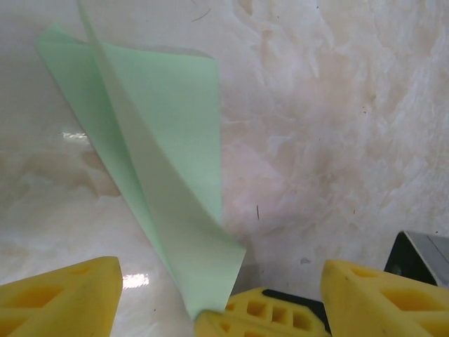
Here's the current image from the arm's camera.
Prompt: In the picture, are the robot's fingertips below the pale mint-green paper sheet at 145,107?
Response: yes

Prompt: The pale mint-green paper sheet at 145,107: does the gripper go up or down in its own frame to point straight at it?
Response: up

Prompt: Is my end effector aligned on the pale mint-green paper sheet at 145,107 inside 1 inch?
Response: no

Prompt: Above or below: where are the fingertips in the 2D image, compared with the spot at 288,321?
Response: above

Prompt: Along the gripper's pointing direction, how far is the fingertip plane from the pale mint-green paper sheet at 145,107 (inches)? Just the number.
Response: 2.3

